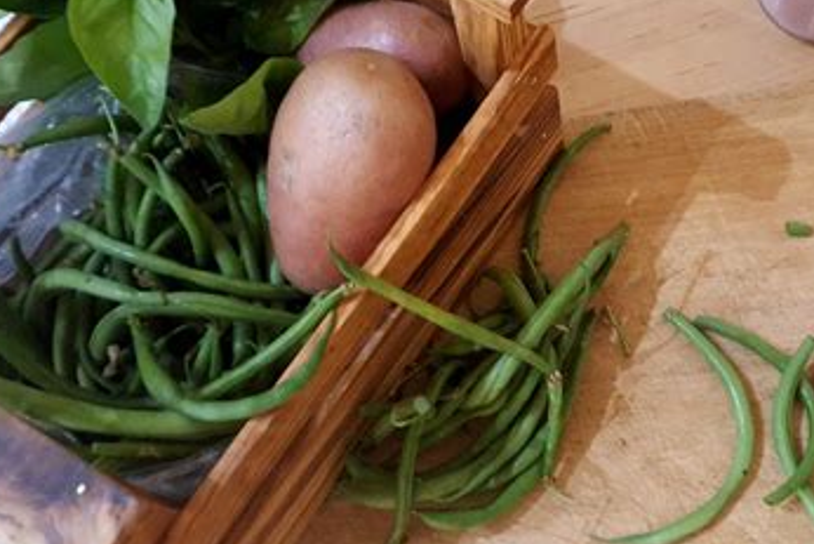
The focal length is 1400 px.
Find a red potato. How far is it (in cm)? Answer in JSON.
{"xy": [344, 161], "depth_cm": 59.9}
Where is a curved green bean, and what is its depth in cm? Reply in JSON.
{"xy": [88, 410], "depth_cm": 57.6}
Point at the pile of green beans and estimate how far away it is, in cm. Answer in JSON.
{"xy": [481, 389], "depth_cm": 65.7}
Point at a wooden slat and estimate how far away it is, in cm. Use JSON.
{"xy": [351, 328], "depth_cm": 59.6}
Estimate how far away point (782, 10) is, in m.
0.78
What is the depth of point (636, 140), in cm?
75.3
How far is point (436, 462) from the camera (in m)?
0.68
